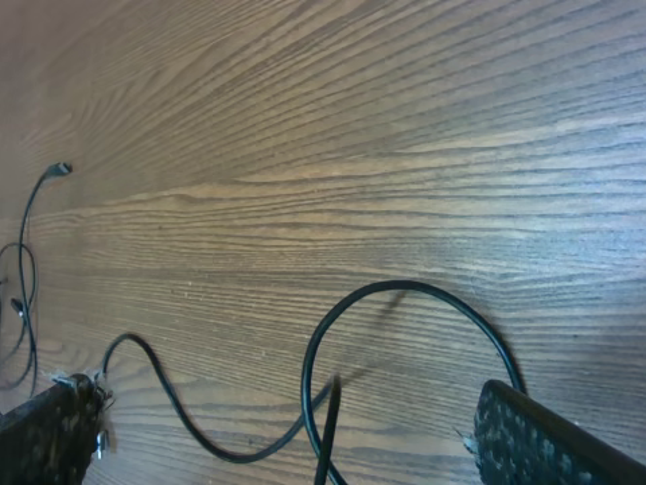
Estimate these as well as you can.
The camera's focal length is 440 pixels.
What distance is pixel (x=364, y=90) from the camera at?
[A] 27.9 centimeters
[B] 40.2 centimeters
A
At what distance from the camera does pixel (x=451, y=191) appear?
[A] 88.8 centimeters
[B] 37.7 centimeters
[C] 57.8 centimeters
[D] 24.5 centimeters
D
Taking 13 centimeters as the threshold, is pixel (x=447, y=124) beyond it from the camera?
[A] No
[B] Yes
B
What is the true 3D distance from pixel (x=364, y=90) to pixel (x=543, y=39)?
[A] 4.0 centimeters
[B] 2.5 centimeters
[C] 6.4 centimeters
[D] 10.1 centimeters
D
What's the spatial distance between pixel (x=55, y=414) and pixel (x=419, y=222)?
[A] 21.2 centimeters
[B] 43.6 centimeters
A
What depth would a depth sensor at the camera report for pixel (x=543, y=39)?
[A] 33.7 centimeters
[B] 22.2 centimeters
B
